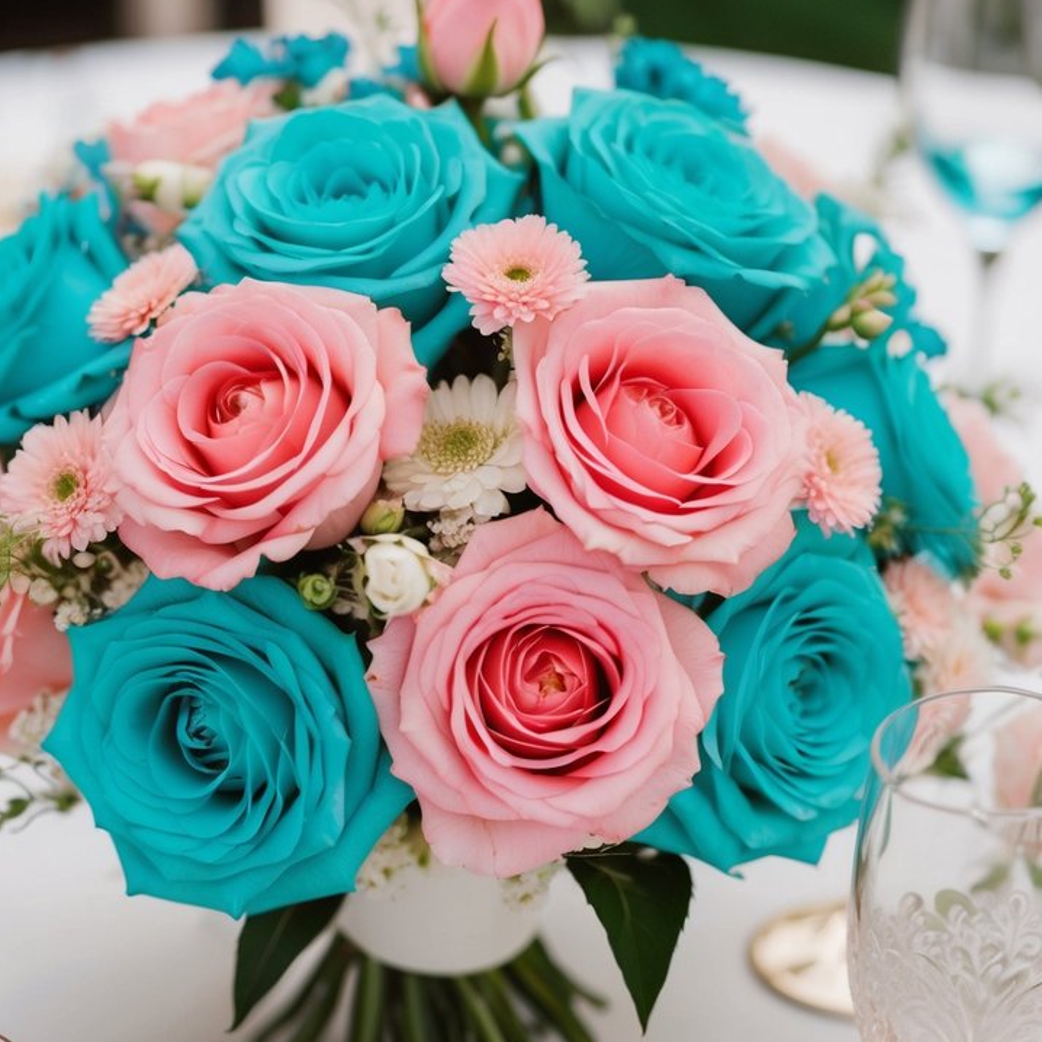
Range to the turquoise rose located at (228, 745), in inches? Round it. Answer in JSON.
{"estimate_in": 30}
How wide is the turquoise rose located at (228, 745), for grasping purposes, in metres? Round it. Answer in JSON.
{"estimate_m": 0.08}
